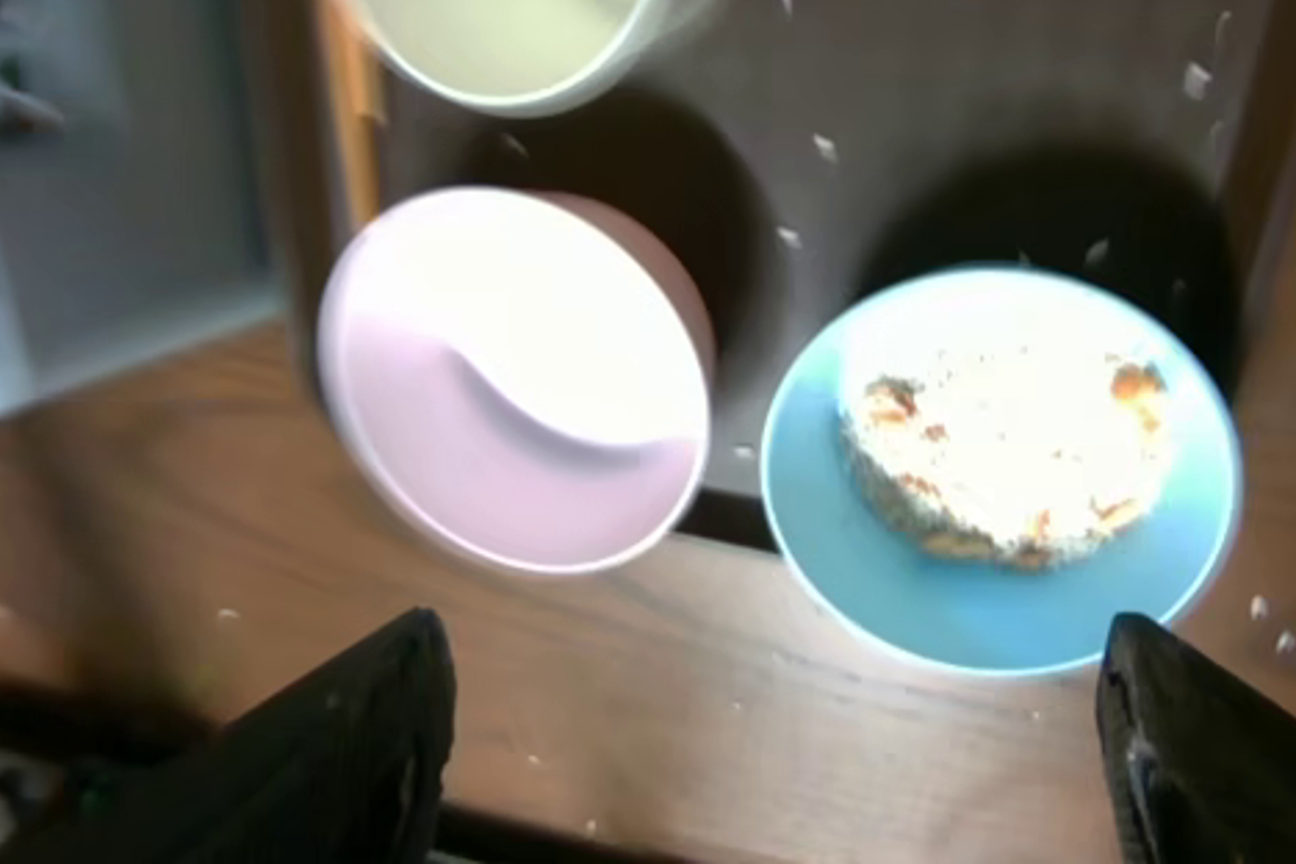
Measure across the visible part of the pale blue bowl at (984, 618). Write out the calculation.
Real size: about 12.4 cm
Opposite edges: (762, 472), (1239, 472)
Size in the image = 1239 - 762 = 477 px
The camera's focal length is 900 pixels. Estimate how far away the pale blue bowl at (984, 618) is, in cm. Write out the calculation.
Depth = focal length * real size / size in the image = 900 * 12.4 / 477 = 23.4 cm
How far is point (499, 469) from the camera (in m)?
0.307
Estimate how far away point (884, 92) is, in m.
0.249
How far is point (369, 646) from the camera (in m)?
0.081
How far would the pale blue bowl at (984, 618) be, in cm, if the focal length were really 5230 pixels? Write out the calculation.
Depth = focal length * real size / size in the image = 5230 * 12.4 / 477 = 136.0 cm
